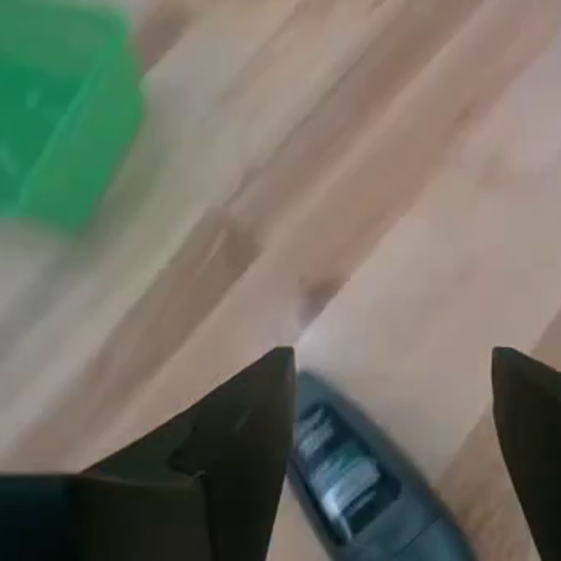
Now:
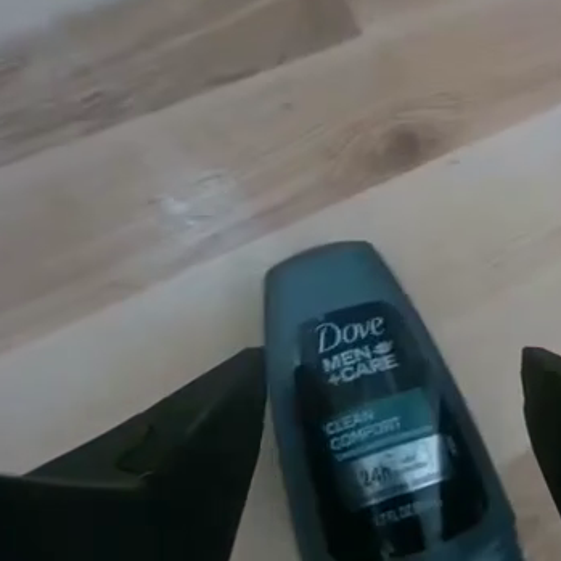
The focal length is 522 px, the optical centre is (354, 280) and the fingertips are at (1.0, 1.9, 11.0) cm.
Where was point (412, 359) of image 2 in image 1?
[341, 425]
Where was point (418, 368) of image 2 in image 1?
[346, 428]
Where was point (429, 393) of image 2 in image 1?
[354, 440]
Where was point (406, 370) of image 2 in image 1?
[340, 432]
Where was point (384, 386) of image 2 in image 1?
[331, 446]
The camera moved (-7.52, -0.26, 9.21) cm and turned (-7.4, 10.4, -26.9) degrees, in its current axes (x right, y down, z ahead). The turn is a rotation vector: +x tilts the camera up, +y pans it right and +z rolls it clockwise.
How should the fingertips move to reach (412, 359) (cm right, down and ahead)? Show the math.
Same point in image 1: (341, 425)
Lens distortion: small
Corrected for the turn = (341, 425) rotated by (7.4, -10.4, 26.9) degrees = (200, 317)
Parallax in x = 200 - 412 = -212 px
Pixels from centre = 200 - 354 = -154 px
Depth = (focal length * move right - pixels from centre * move ahead) / parallax = (522 * (-7.52) - (-154) * 9.21) / (-212) = (-3925.44 - (-1418.34)) / (-212) = -2507.1 / (-212) = 11.8 cm
Right of the camera = (x - centre x) * depth / focal length = (412 - 354) * 11.8 / 522 = 1.3 cm
Down from the camera = (y - centre y) * depth / focal length = (359 - 280) * 11.8 / 522 = 1.8 cm
Offset = (right, down, depth) - fingertips = (1.3, 1.8, 11.8) - (1.0, 1.9, 11.0) = (0.3, -0.1, 0.8) cm
Would the fingertips close on that exact spot? maybe
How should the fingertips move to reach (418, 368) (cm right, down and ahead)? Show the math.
Same point in image 1: (346, 428)
Lens distortion: small
Corrected for the turn = (346, 428) rotated by (7.4, -10.4, 26.9) degrees = (203, 321)
Parallax in x = 203 - 418 = -215 px
Pixels from centre = 203 - 354 = -151 px
Depth = (focal length * move right - pixels from centre * move ahead) / parallax = (522 * (-7.52) - (-151) * 9.21) / (-215) = (-3925.44 - (-1390.71)) / (-215) = -2534.73 / (-215) = 11.8 cm
Right of the camera = (x - centre x) * depth / focal length = (418 - 354) * 11.8 / 522 = 1.4 cm
Down from the camera = (y - centre y) * depth / focal length = (368 - 280) * 11.8 / 522 = 2.0 cm
Offset = (right, down, depth) - fingertips = (1.4, 2.0, 11.8) - (1.0, 1.9, 11.0) = (0.4, 0.1, 0.8) cm
Would the fingertips close on that exact spot? maybe
